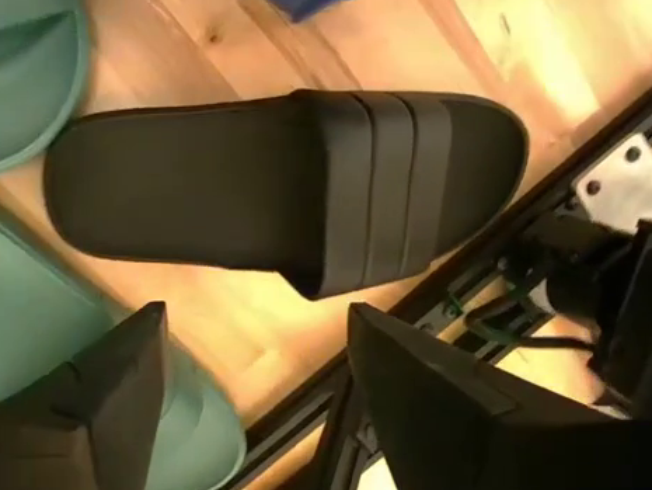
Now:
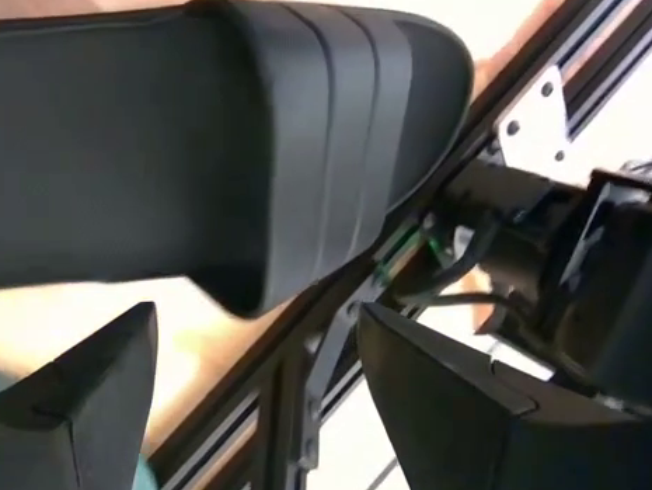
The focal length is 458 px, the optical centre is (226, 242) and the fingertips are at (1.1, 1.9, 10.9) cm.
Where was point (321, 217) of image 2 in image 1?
[372, 231]
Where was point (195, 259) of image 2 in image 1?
[279, 259]
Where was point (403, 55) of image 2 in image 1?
[443, 124]
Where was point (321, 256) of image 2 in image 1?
[374, 261]
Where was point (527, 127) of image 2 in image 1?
[610, 187]
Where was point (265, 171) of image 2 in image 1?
[323, 199]
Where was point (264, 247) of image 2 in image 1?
[323, 252]
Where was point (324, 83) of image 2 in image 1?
[368, 142]
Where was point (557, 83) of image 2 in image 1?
[645, 149]
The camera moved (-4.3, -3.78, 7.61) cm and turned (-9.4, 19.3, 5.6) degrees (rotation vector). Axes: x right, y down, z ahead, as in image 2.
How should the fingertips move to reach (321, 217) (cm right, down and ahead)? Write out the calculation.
Same point in image 1: (372, 231)
Lens distortion: small
Corrected for the turn = (372, 231) rotated by (9.4, -19.3, -5.6) degrees = (209, 150)
Parallax in x = 209 - 321 = -112 px
Pixels from centre = 209 - 226 = -17 px
Depth = (focal length * move right - pixels from centre * move ahead) / parallax = (458 * (-4.3) - (-17) * 7.61) / (-112) = (-1969.4 - (-129.37)) / (-112) = -1840.03 / (-112) = 16.4 cm
Right of the camera = (x - centre x) * depth / focal length = (321 - 226) * 16.4 / 458 = 3.4 cm
Down from the camera = (y - centre y) * depth / focal length = (217 - 242) * 16.4 / 458 = -0.9 cm
Offset = (right, down, depth) - fingertips = (3.4, -0.9, 16.4) - (1.1, 1.9, 10.9) = (2.3, -2.8, 5.5) cm
Between the fingers? no
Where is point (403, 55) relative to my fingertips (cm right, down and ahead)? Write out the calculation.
Same point in image 1: (443, 124)
Lens distortion: small
Corrected for the turn = (443, 124) rotated by (9.4, -19.3, -5.6) degrees = (266, 41)
Parallax in x = 266 - 403 = -137 px
Pixels from centre = 266 - 226 = 40 px
Depth = (focal length * move right - pixels from centre * move ahead) / parallax = (458 * (-4.3) - 40 * 7.61) / (-137) = (-1969.4 - 304.4) / (-137) = -2273.8 / (-137) = 16.6 cm
Right of the camera = (x - centre x) * depth / focal length = (403 - 226) * 16.6 / 458 = 6.4 cm
Down from the camera = (y - centre y) * depth / focal length = (55 - 242) * 16.6 / 458 = -6.8 cm
Offset = (right, down, depth) - fingertips = (6.4, -6.8, 16.6) - (1.1, 1.9, 10.9) = (5.3, -8.7, 5.7) cm
Between the fingers? no
